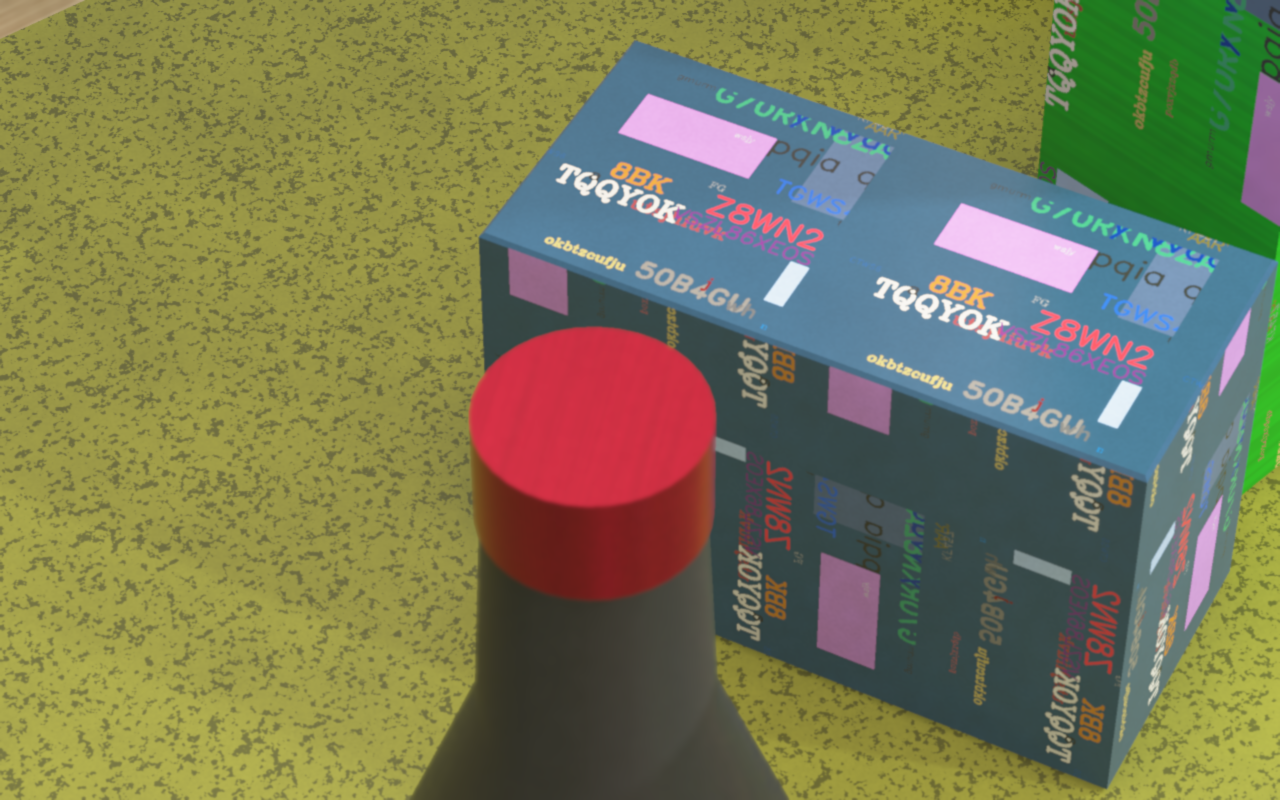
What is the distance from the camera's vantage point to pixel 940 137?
864 millimetres

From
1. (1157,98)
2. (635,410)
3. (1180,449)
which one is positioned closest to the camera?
(635,410)

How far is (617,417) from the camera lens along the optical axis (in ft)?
1.604

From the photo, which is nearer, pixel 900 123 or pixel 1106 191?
pixel 1106 191

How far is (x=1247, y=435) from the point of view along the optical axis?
74.7cm

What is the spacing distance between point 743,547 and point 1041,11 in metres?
0.199

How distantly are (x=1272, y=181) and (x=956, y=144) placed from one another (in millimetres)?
139

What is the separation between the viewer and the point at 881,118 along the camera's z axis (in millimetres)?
869

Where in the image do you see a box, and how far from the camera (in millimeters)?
(912, 395), 695 millimeters

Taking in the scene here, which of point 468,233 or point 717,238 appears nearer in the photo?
point 717,238

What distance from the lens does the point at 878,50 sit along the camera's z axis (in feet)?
2.900

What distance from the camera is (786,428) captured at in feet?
2.351

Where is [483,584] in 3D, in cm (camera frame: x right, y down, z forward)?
(-2.0, 2.3, 50.5)

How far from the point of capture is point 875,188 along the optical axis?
2.394 ft

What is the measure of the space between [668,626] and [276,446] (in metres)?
0.312

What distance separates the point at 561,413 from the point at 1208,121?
0.910 feet

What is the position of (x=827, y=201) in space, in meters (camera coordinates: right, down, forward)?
(0.034, -0.036, 0.727)

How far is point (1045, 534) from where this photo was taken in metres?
0.702
